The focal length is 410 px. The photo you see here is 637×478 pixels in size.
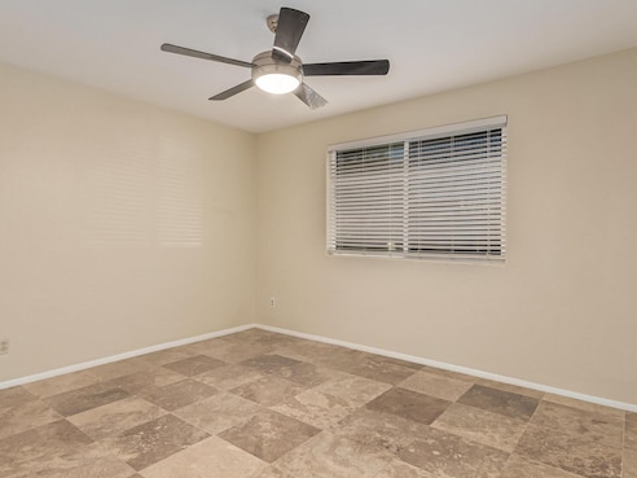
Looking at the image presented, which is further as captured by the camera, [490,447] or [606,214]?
[606,214]

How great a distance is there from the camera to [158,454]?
7.65 ft

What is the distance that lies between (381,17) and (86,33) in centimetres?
199

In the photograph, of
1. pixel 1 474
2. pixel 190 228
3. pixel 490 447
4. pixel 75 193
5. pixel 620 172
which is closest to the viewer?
pixel 1 474

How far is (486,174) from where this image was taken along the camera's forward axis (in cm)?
362

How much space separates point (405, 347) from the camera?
13.6ft

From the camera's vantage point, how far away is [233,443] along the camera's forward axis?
8.09 ft

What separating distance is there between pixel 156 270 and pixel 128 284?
0.33 m

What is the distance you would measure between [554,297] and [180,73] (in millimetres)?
3555

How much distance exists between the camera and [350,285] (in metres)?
4.55

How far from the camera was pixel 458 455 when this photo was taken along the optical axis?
241 centimetres

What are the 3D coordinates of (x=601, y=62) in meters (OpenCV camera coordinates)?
(2.10, -1.31, 3.09)

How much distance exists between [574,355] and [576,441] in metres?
0.84

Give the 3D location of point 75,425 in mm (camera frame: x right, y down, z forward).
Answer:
(-1580, 1210, 2626)

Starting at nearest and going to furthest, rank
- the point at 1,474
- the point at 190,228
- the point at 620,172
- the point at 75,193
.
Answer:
the point at 1,474 < the point at 620,172 < the point at 75,193 < the point at 190,228

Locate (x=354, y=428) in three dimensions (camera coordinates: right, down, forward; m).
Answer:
(0.23, 1.23, 2.71)

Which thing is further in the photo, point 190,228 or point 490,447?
point 190,228

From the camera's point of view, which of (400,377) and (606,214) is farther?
(400,377)

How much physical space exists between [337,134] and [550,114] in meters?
2.11

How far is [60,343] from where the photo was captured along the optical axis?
11.6 ft

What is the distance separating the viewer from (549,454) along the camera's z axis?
2.45m

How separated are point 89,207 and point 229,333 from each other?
2266mm

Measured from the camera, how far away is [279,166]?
5.18 m
